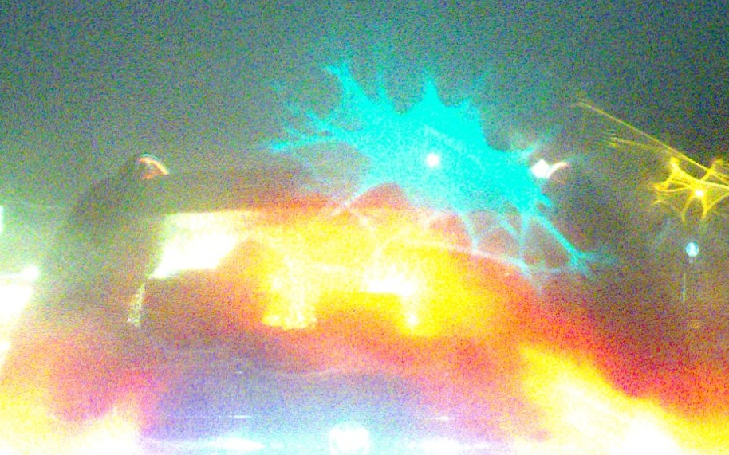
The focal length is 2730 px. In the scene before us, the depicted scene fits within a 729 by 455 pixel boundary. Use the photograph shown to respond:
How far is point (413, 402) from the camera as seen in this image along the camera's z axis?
585 cm

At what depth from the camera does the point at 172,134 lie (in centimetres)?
587

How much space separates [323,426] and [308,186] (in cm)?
57

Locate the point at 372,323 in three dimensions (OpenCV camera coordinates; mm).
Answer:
(19, 206, 5863)

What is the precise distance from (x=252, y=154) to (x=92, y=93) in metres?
0.37

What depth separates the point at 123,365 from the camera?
5.89m

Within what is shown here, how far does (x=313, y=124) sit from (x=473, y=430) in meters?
0.74

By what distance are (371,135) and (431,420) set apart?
635 mm

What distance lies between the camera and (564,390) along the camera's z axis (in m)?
5.85

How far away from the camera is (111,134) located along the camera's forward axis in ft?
19.3

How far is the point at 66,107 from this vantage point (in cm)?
587

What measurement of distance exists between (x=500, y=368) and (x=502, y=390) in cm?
5

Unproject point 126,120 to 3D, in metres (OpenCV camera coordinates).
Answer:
(-0.52, -0.23, 5.99)

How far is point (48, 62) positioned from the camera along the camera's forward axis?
5.79 meters

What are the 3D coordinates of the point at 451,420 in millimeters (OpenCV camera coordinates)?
(187, 411, 5852)

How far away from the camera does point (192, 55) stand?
19.5ft

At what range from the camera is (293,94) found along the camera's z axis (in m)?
5.89

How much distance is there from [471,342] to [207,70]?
2.67 ft
